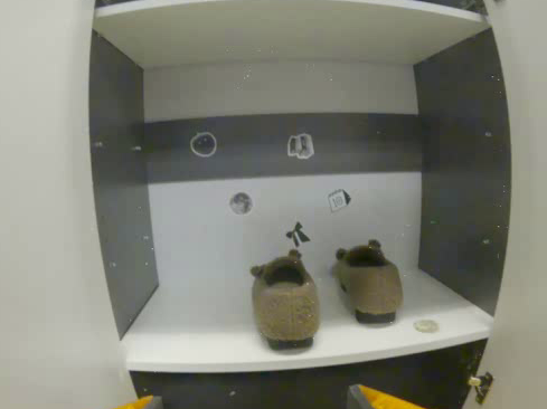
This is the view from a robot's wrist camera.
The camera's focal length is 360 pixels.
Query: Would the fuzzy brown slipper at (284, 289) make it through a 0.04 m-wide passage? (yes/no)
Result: no
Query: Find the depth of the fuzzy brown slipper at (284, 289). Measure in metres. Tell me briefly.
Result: Looking through the camera, the fuzzy brown slipper at (284, 289) is about 0.401 m away.
